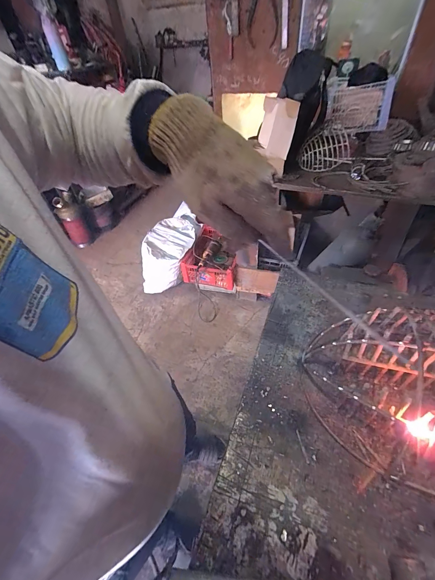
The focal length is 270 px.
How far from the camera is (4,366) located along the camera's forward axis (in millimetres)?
168

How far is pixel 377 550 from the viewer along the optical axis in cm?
27.8

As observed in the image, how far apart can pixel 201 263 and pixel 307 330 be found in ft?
3.79

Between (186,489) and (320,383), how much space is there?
3.141ft

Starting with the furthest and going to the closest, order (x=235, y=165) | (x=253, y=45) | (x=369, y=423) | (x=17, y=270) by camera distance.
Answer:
(x=253, y=45), (x=369, y=423), (x=235, y=165), (x=17, y=270)

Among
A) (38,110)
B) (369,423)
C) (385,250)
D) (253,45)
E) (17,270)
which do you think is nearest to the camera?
(17,270)

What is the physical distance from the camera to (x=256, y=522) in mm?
300

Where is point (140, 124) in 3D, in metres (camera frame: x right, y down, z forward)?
(-0.071, -0.153, 0.248)

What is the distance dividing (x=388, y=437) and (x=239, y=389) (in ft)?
3.38

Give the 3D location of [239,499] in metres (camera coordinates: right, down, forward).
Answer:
(0.026, 0.244, 0.314)

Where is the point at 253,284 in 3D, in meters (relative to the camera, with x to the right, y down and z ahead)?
(0.216, -0.031, 1.612)

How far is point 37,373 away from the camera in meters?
0.19

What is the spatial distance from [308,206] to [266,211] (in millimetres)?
1784

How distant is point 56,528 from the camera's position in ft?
0.67

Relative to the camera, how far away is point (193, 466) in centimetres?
110.3

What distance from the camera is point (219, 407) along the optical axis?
1265 mm

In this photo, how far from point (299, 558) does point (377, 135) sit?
5.292 ft

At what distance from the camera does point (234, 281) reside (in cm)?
164.2

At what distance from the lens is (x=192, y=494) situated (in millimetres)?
1045

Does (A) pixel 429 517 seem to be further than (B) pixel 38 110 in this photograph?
Yes

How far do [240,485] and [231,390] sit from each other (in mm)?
1042

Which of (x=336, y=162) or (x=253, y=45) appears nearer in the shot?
(x=336, y=162)

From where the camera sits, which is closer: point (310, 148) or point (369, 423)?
point (369, 423)
